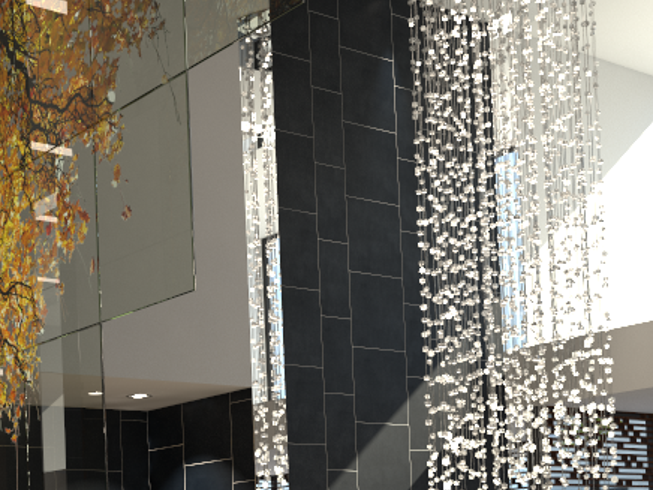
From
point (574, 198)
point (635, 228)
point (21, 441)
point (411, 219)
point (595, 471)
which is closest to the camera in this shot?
point (21, 441)

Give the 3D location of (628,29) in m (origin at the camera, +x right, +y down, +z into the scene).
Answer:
(2.48, -1.71, 11.81)

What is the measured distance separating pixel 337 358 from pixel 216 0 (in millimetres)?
6287

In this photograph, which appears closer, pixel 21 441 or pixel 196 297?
pixel 21 441

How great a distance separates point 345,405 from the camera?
9476mm

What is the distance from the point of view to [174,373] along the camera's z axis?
851 centimetres

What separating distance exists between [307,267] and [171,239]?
6091 mm

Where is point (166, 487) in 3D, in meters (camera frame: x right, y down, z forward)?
(-1.18, 1.79, 9.54)

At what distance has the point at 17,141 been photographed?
4.13 metres

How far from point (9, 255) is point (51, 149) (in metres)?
0.38

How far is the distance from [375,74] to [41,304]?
674 cm

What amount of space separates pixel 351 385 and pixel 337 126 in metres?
1.92

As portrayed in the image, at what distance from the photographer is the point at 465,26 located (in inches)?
402

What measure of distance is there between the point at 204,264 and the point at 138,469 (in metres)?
1.83

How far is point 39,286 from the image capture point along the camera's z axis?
3935mm

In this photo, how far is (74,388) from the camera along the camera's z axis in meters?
3.72

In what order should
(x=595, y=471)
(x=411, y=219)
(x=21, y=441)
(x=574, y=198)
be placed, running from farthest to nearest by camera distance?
(x=411, y=219) → (x=574, y=198) → (x=595, y=471) → (x=21, y=441)

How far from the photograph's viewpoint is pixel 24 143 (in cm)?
409

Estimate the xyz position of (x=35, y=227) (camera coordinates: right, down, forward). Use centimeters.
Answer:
(-89, -6, 399)

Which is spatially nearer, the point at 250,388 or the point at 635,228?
the point at 250,388

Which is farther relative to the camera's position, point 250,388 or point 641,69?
point 641,69

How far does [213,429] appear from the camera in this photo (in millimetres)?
9196

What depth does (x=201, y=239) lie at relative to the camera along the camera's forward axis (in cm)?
891
